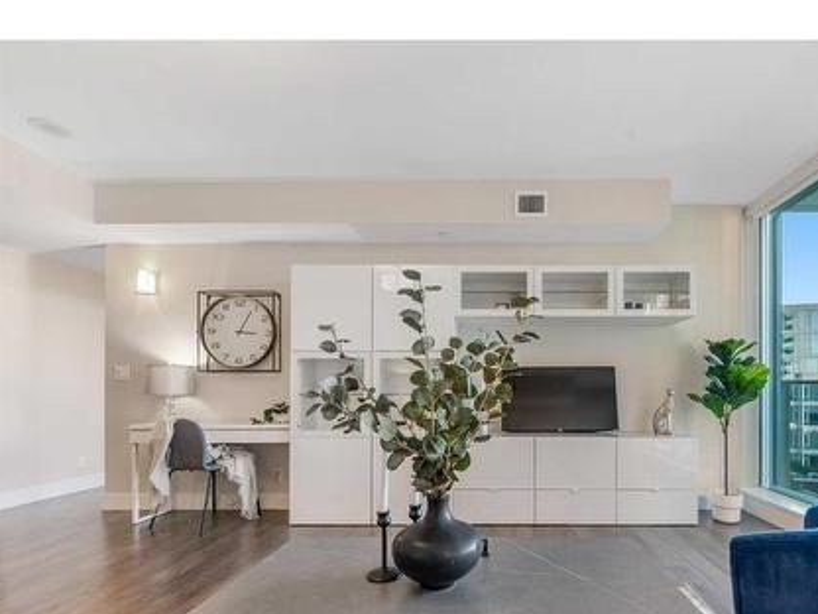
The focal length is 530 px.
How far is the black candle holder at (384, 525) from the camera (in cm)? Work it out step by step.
Endpoints: (378, 512), (388, 583)
Actual size ≈ 21.2 cm
Size in pixels = √((388 - 378)² + (583 - 512)²) = 72 px
Distance = focal length × actual size / size in pixels = 530 × 21.2 / 72 = 156.1 cm
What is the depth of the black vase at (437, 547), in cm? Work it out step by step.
Endpoints: (449, 495), (395, 564)
Actual size ≈ 24.5 cm
Size in pixels = √((449 - 395)² + (564 - 495)²) = 88 px
Distance = focal length × actual size / size in pixels = 530 × 24.5 / 88 = 147.6 cm
